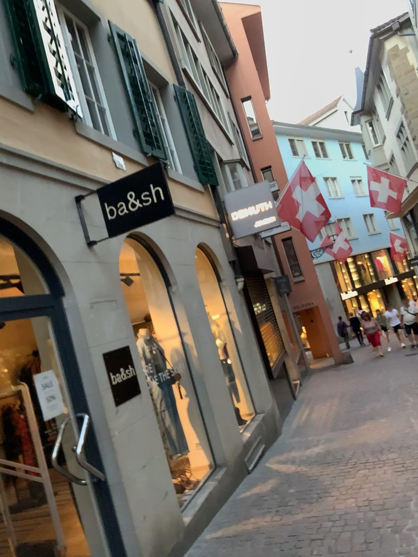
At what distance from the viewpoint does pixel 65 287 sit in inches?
130

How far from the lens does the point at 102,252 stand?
385 centimetres

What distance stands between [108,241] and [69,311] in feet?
2.86

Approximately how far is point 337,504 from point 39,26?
458cm

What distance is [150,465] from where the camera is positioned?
3.63 metres

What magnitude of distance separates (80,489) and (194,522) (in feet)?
3.99

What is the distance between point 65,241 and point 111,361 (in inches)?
37.6

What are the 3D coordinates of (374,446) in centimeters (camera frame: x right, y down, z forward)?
(178, 185, 497)

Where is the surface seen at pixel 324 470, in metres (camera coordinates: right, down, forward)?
(1.16, 1.97, 4.65)

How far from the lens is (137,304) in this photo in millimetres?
4496

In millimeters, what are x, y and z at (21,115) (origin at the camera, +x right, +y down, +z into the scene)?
(-1343, -1134, 3359)

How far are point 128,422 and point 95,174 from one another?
2169mm

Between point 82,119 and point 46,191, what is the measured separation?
1.22 meters

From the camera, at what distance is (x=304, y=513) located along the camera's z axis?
3801mm

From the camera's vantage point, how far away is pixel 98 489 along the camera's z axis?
3.25 m

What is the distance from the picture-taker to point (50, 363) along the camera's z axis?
3.34 metres

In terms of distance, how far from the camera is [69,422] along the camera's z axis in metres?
3.26

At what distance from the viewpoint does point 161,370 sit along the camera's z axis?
15.9 ft
